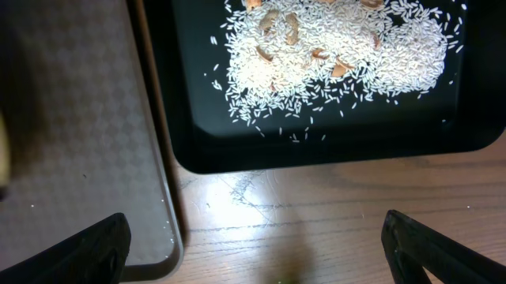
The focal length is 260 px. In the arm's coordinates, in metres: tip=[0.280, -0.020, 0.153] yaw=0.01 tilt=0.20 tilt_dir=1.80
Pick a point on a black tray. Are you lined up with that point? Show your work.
Black tray: pixel (448, 122)
Going straight down, the gripper lands at: (258, 137)
Offset right in the image ≈ 0.179 m
Offset up in the image ≈ 0.017 m
Image right, in the arm's axes = (cos(yaw), sin(yaw)) = (cos(0.01), sin(0.01)) = (1.000, 0.010)
Image up, in the arm's axes = (-sin(yaw), cos(yaw)) = (-0.010, 1.000)
Move = offset right × image right + offset up × image up = 0.179 × (1.000, 0.010) + 0.017 × (-0.010, 1.000) = (0.179, 0.019) m
Target = tip + move = (0.280, -0.020) + (0.179, 0.019) = (0.459, -0.001) m
Length of the move = √(0.179² + 0.019²) = 0.180 m
Lined up (within 0.02 m)? 0.180 ≥ 0.02, so no
